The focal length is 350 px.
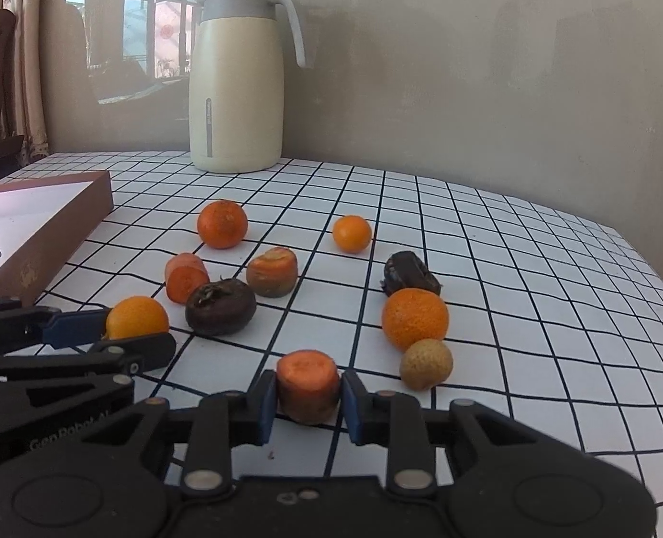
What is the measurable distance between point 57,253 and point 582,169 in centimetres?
69.2

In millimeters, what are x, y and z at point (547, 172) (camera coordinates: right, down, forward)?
(346, -159, 481)

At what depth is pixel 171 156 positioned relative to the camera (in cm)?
52.0

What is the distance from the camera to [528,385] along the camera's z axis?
0.183 m

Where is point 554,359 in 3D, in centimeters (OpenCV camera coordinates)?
(15.3, 5.8, 20.4)

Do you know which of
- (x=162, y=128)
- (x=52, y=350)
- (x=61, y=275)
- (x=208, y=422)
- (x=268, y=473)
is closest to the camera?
(x=208, y=422)

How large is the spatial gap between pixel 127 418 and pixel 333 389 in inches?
3.13

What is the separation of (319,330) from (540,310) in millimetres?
180

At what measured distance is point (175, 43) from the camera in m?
0.480

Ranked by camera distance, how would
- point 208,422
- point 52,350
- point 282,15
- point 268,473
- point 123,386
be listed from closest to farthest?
point 208,422
point 123,386
point 268,473
point 52,350
point 282,15

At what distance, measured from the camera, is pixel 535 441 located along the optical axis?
0.209 ft

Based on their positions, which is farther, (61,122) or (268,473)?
(61,122)

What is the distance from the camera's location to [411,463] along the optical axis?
6.1 centimetres

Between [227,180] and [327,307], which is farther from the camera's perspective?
[227,180]

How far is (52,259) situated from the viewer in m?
0.222

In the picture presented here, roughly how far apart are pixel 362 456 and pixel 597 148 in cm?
58.7

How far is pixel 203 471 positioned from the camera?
55mm

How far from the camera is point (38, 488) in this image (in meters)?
0.037

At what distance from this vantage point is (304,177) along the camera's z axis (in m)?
0.452

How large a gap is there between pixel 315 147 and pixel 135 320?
0.442 meters

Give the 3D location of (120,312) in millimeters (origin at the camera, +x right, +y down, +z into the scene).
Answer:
(-111, 21, 164)

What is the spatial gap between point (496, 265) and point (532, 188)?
29.1 centimetres
